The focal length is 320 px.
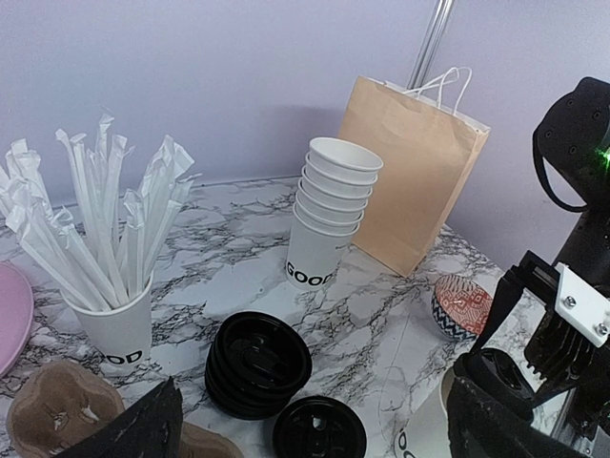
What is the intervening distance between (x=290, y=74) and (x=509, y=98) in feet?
1.672

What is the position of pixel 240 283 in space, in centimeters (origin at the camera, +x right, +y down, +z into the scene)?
(-9.5, 6.5, 42.5)

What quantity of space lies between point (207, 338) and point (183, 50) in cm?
44.6

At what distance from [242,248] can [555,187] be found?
26.23 inches

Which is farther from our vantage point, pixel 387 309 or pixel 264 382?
pixel 387 309

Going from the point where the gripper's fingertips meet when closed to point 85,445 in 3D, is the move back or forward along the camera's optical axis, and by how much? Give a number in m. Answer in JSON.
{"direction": "back", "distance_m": 0.041}

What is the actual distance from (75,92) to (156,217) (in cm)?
37.9

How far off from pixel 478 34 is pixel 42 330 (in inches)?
40.13

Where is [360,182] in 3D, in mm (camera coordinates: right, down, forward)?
(54, -57, 344)

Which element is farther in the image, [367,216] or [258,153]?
[258,153]

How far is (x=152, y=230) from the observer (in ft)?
0.680

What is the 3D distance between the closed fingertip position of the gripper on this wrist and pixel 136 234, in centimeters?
14.9

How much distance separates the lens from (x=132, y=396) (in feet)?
0.848

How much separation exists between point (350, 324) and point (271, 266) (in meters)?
0.144

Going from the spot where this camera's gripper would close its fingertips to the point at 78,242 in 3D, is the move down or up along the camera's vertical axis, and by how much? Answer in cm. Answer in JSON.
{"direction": "up", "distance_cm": 4.9}

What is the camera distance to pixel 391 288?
496mm

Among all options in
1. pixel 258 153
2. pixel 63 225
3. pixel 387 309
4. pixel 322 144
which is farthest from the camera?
pixel 258 153

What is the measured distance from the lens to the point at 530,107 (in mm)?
578

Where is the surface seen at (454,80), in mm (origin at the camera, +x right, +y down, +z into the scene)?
(372, -403, 716)

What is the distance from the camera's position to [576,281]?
5.81 inches

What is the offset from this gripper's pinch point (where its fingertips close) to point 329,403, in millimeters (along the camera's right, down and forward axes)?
(17, 111, 194)

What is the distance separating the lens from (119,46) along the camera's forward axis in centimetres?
37.8

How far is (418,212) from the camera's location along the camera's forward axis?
47.4 cm

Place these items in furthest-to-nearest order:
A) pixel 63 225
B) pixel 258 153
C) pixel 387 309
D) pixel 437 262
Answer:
1. pixel 258 153
2. pixel 437 262
3. pixel 387 309
4. pixel 63 225

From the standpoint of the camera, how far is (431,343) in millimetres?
416

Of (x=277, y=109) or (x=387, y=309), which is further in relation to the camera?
(x=277, y=109)

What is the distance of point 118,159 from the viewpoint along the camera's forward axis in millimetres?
195
